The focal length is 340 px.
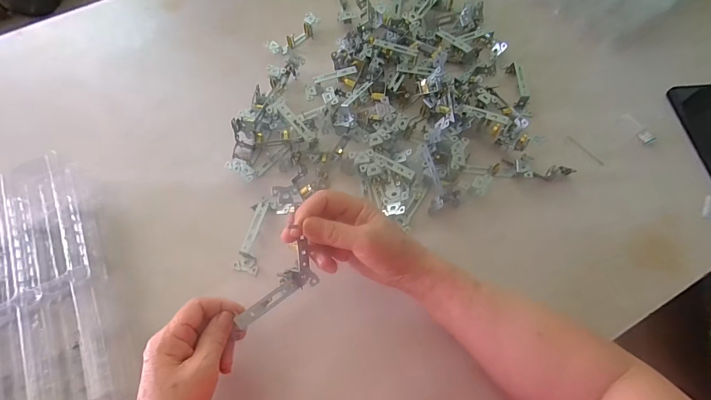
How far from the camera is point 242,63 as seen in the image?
22.76 inches

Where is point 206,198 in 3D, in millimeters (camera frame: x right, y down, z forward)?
(-205, -2, 469)

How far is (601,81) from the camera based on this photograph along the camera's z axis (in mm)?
539

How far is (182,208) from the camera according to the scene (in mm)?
460

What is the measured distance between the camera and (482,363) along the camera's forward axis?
1.159ft

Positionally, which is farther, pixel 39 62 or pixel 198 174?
pixel 39 62

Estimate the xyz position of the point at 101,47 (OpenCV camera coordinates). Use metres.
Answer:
(-0.449, -0.270, 0.600)

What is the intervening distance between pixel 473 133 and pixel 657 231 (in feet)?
0.907

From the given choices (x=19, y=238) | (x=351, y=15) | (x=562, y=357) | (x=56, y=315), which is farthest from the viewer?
(x=351, y=15)

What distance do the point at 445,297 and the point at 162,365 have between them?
26.4 cm

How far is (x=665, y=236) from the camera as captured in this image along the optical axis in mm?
453

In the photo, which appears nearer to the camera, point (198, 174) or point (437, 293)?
point (437, 293)

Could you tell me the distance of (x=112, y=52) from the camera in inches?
23.40

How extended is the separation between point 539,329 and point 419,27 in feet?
1.548

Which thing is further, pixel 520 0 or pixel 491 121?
pixel 520 0

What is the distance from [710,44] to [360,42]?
0.619m

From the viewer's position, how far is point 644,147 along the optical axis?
48.1cm

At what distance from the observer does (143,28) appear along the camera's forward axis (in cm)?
61.7

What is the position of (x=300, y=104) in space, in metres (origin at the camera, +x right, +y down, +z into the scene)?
(-0.087, -0.151, 0.533)

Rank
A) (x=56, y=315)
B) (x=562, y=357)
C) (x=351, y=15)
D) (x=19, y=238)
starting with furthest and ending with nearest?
(x=351, y=15) > (x=19, y=238) > (x=56, y=315) > (x=562, y=357)

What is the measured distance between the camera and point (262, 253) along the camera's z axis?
433 mm

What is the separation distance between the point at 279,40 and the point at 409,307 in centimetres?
49.4

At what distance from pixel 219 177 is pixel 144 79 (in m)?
0.251
